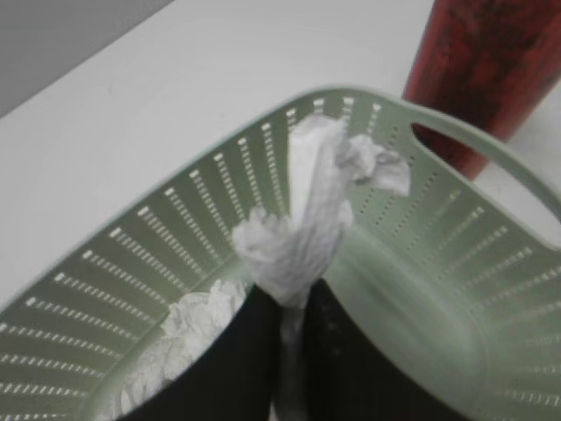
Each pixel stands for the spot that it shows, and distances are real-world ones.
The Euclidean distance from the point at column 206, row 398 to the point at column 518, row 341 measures 8.1 in.
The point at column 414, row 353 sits 9.8 in from the camera.
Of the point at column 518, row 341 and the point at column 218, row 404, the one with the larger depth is the point at column 518, row 341.
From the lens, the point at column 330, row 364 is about 3.0 in away.
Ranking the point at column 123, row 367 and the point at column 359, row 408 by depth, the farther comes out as the point at column 123, row 367.
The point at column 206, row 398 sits 2.6 in from the camera.
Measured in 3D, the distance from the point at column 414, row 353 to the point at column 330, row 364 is 7.7 in.
